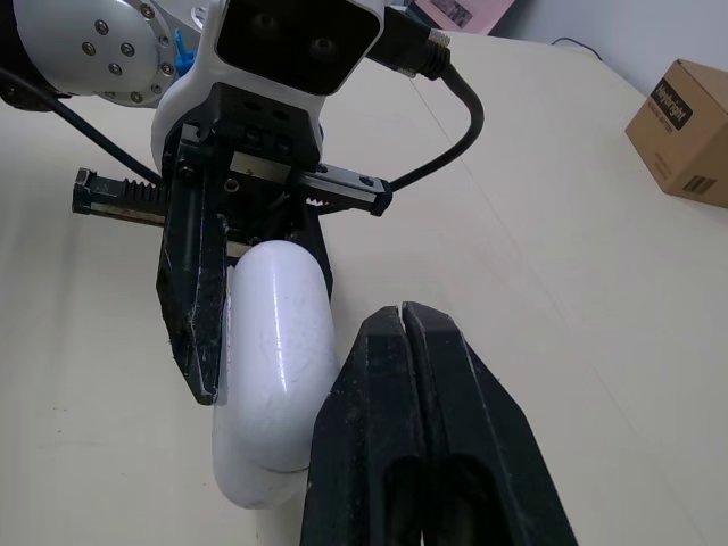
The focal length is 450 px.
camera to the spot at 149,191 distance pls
about 16.2 centimetres
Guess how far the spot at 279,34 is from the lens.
about 12.4 centimetres
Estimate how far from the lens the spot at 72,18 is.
about 17.9 centimetres
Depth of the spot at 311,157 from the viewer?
about 14.9 centimetres
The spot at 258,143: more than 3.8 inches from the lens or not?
yes
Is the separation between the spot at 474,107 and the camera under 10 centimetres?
no
